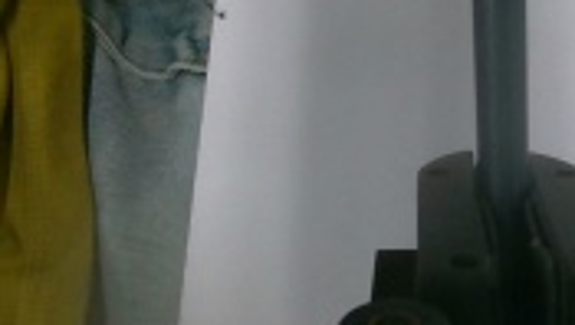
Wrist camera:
Is pixel (73, 149) nearer to the point the photo was taken from than pixel (458, 188)? True or false?
false
Pixel (501, 132) or pixel (90, 175), farther from camera?
pixel (90, 175)
Between pixel (369, 18) and pixel (73, 149), how far is it?
12.0cm
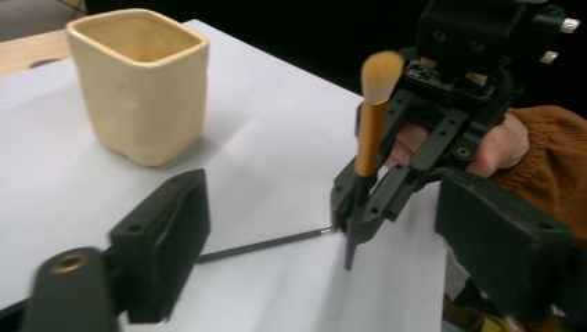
Is pixel (439, 269) nearer to the point the photo was taken from than pixel (242, 103)? True or false?
true
Pixel (431, 136) or pixel (139, 168), farther from camera?
pixel (139, 168)
Between pixel (439, 269) and pixel (139, 168), how far is it?
30.4cm
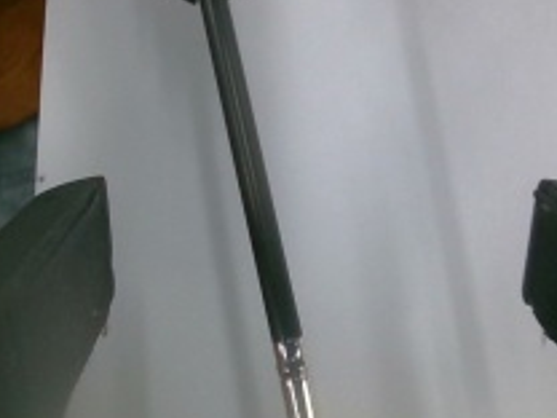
Is pixel (475, 371) nearer to the point the photo was taken from than pixel (65, 245)? True or false?
false
Between pixel (65, 245) and pixel (164, 178), how far is it?
12.1cm
